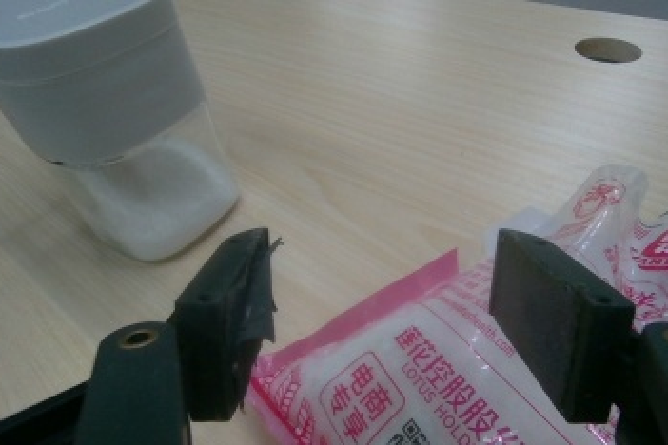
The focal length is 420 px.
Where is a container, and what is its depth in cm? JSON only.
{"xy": [82, 63], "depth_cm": 14.3}
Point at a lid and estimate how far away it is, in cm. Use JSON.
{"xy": [23, 40], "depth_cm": 13.7}
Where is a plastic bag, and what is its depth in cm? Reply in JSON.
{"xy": [408, 383], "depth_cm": 11.2}
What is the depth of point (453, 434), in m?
0.10
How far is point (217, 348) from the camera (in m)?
0.07
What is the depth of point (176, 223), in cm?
20.6
